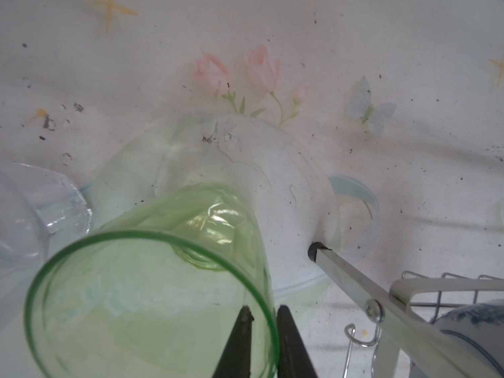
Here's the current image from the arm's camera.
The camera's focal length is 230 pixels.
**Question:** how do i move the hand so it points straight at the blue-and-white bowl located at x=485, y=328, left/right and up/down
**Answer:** 118 millimetres right; 27 millimetres down

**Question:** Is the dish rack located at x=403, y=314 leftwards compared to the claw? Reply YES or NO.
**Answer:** NO

